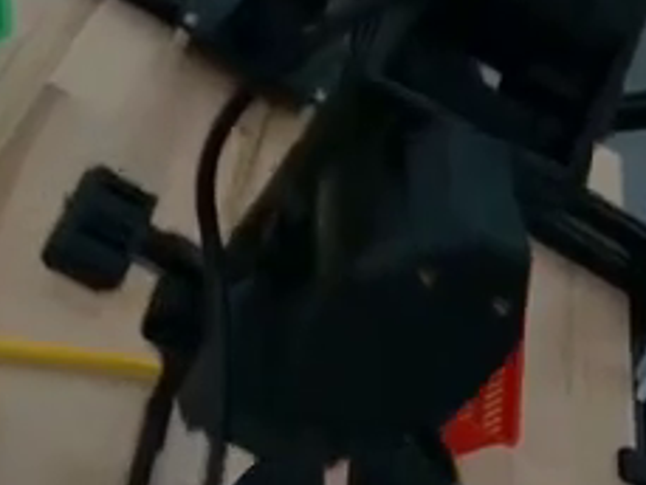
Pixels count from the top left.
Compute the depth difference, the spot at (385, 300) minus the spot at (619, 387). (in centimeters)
-43.9

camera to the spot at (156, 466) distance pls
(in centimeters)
45.4

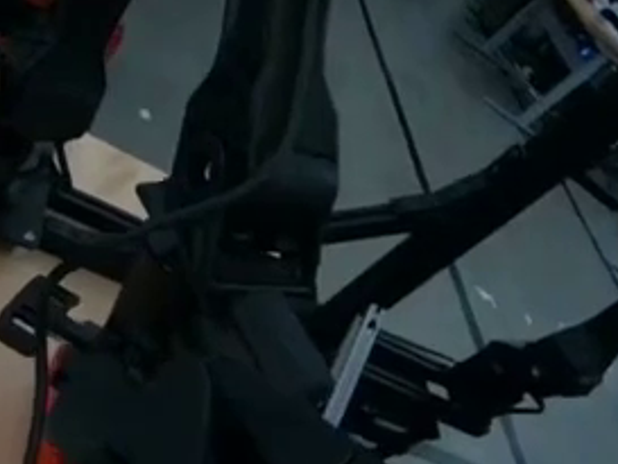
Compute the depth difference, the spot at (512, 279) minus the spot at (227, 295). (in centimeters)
342.9

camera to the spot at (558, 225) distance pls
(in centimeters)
478.7

